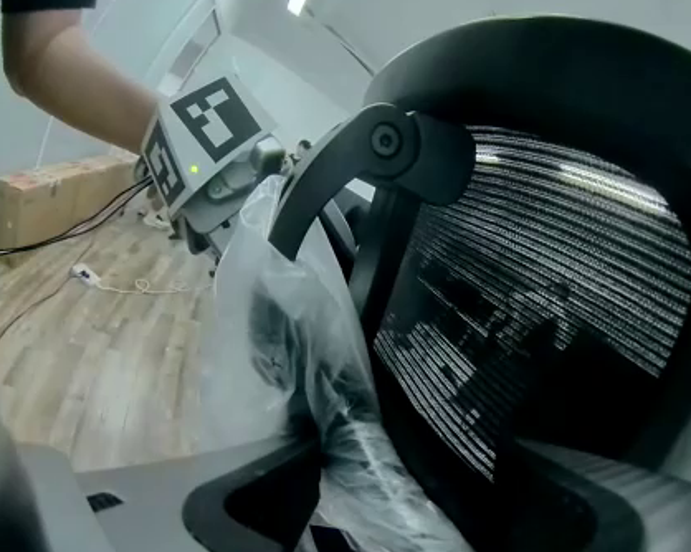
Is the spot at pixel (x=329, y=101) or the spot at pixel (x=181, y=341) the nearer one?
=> the spot at pixel (x=181, y=341)
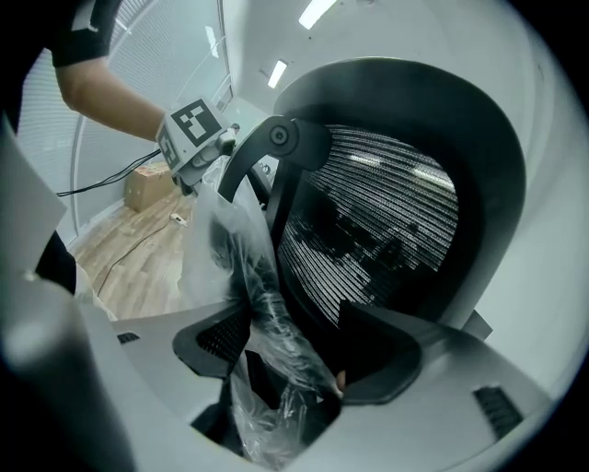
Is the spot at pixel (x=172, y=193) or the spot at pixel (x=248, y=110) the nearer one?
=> the spot at pixel (x=172, y=193)
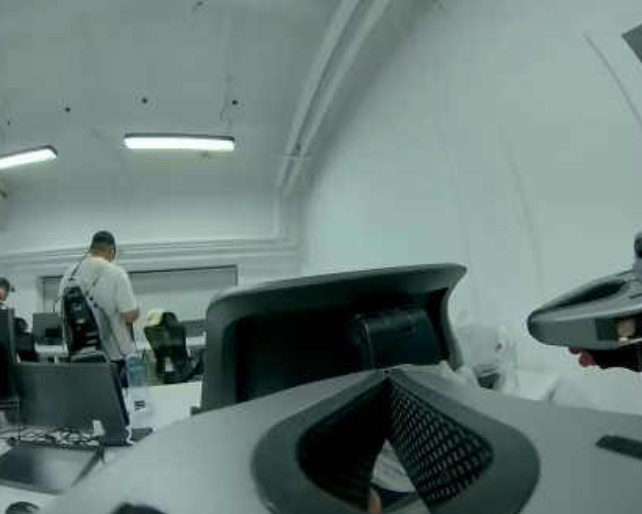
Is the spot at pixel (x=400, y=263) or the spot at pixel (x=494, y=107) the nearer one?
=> the spot at pixel (x=494, y=107)
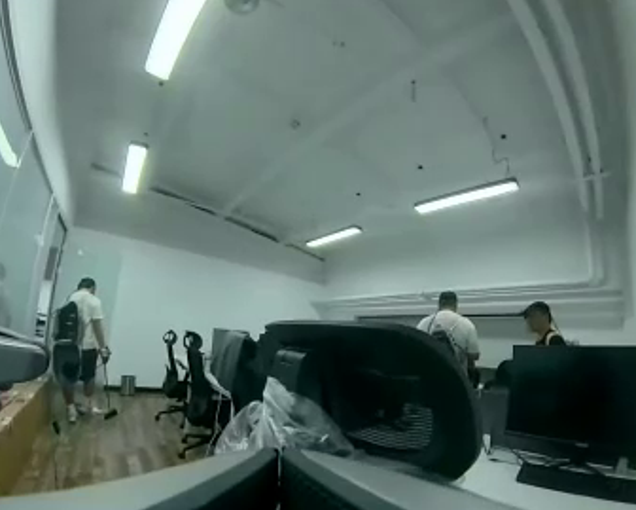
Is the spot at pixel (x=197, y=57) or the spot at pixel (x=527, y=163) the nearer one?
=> the spot at pixel (x=197, y=57)
